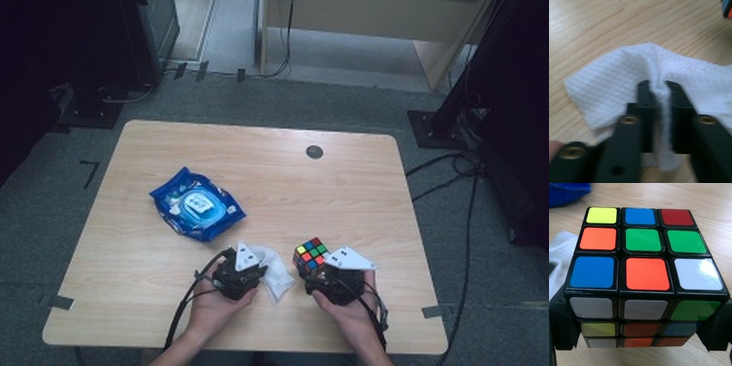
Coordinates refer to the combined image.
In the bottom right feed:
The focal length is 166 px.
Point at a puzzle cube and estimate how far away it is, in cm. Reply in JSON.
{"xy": [643, 243], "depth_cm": 7.0}
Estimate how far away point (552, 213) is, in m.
0.248
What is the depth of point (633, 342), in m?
0.088
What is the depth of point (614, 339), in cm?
8.4
